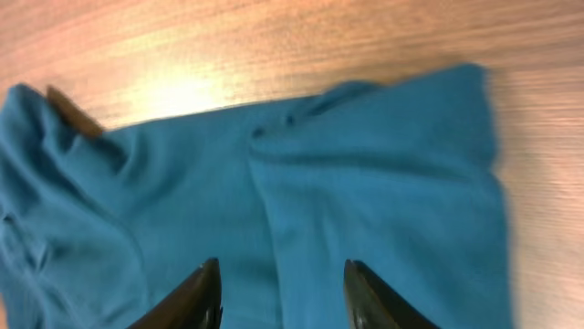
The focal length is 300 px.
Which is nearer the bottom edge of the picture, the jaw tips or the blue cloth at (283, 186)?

The jaw tips.

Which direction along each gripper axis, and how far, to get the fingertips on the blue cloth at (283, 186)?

Left by 0.2 in, then down by 1.1 in, then forward by 4.3 in.

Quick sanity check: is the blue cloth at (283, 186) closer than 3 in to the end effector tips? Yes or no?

No.

